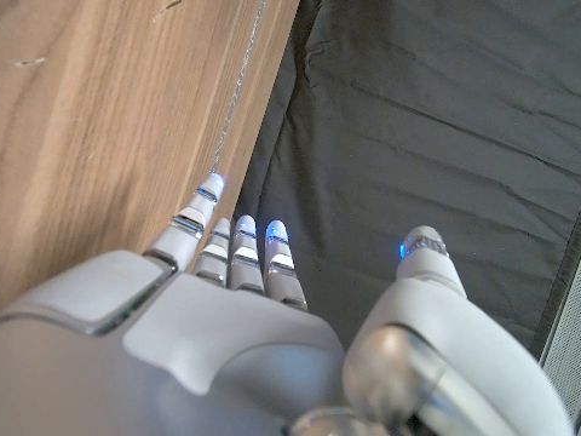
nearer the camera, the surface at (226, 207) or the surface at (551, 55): the surface at (226, 207)
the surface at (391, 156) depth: 26in
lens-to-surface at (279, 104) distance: 25in
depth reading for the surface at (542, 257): 27in
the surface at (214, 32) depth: 10in
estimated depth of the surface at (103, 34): 5in
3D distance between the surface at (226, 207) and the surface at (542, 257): 30in
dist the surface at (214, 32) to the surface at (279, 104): 16in
